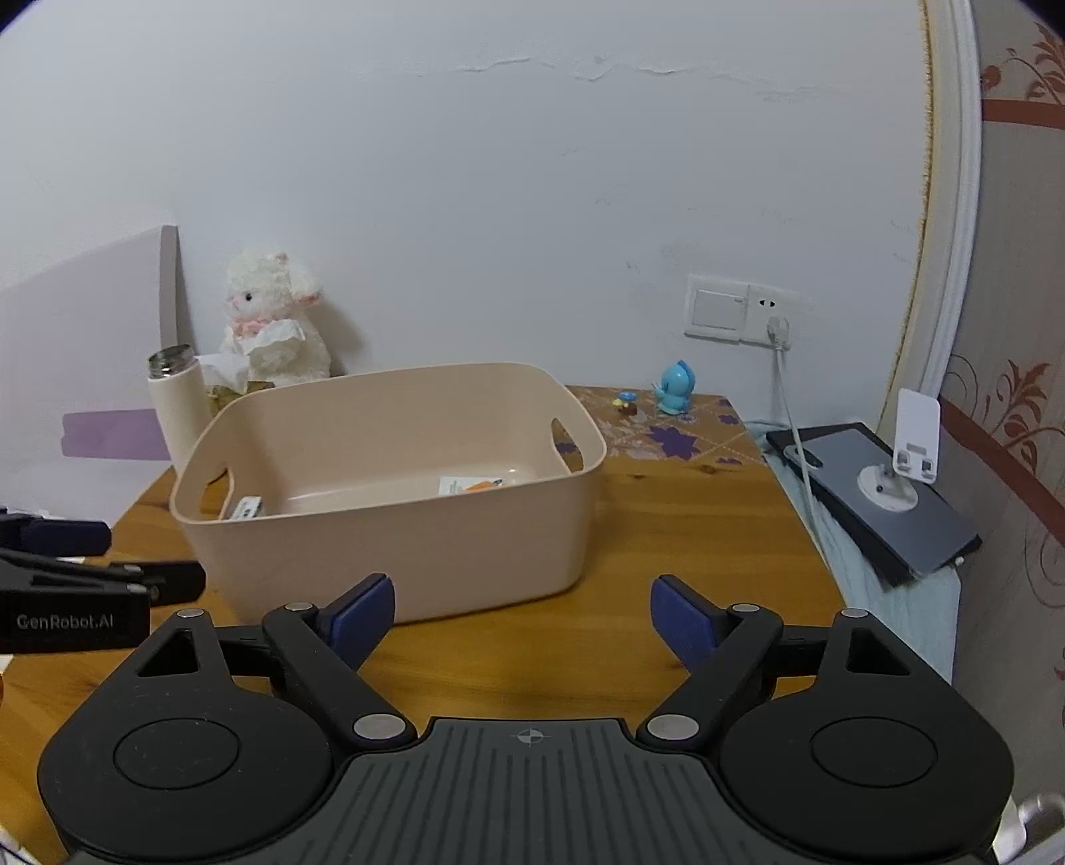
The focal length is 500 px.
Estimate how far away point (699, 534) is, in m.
0.437
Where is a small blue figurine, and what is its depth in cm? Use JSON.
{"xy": [678, 380], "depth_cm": 61.4}
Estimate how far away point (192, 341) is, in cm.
69.2
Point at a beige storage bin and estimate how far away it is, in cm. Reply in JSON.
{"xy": [345, 460], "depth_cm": 46.3}
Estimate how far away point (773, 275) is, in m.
0.610
